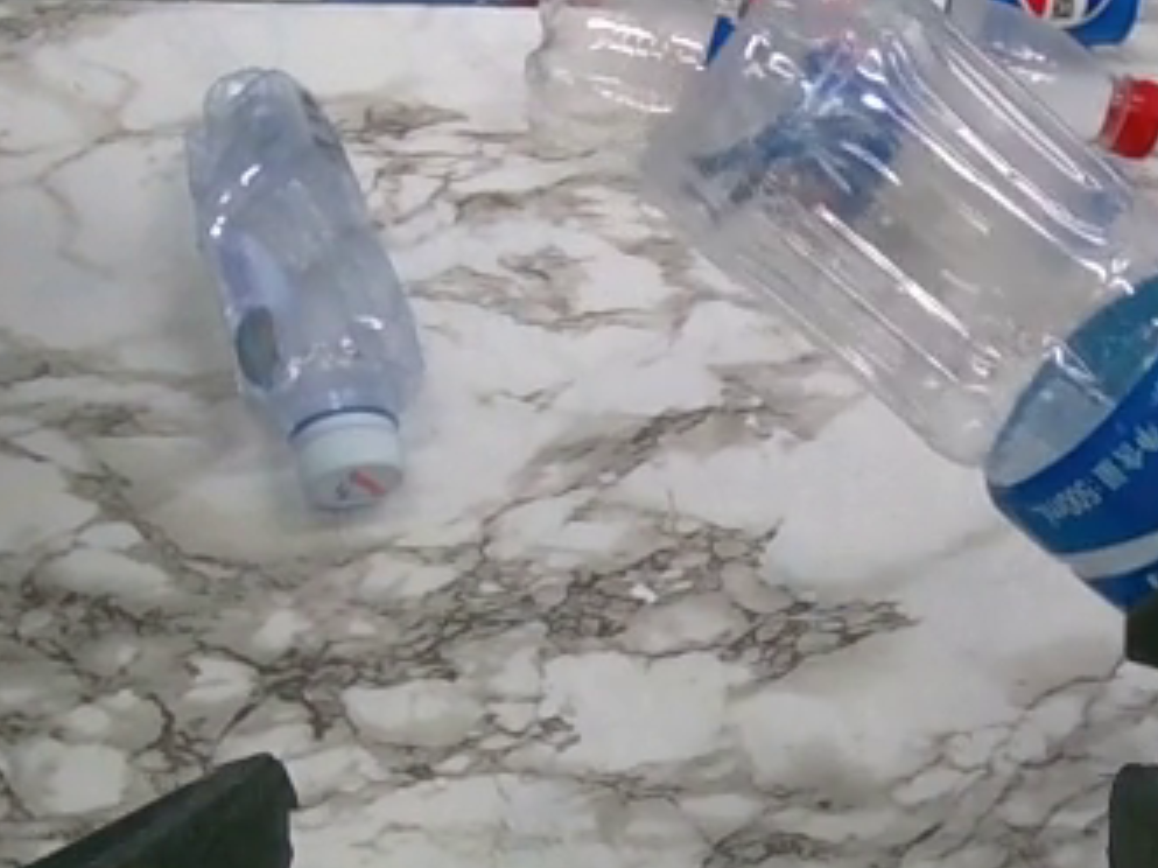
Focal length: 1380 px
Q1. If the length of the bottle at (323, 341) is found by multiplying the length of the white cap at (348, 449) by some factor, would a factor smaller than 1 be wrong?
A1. Yes

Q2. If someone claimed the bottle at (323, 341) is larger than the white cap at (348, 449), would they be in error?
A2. No

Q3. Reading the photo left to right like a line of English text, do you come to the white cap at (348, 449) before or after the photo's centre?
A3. Before

